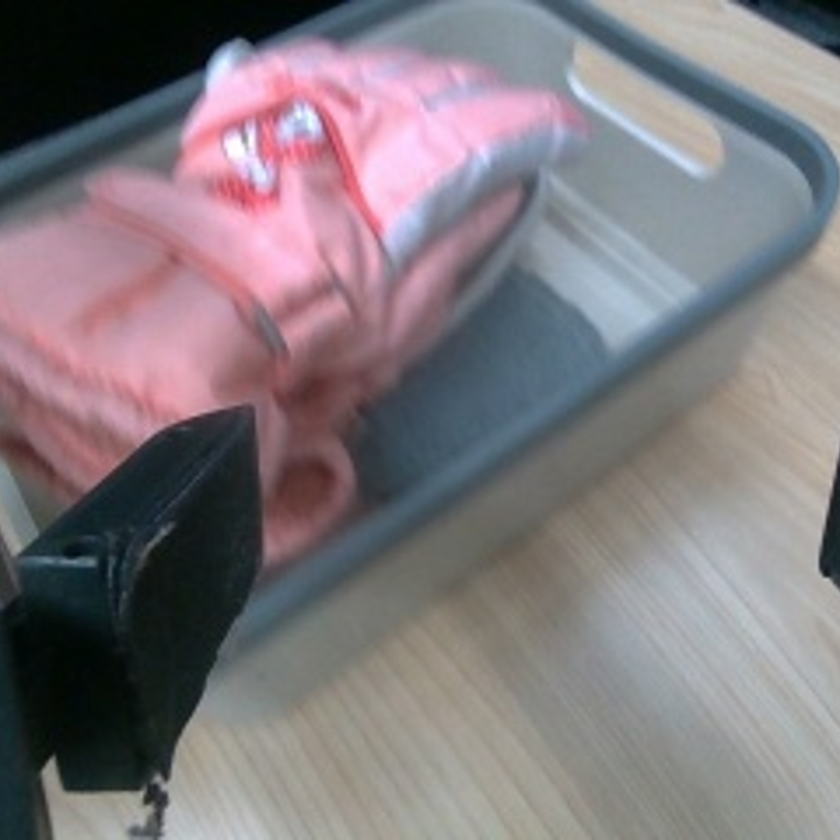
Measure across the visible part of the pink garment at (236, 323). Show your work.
Physical size ≈ 19.2 cm
Endpoints: (27, 471), (556, 98)
Apparent size = √((556 - 27)² + (471 - 98)²) = 647 px
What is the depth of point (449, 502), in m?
0.186
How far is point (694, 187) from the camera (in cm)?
28.8
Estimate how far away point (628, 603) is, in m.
0.253
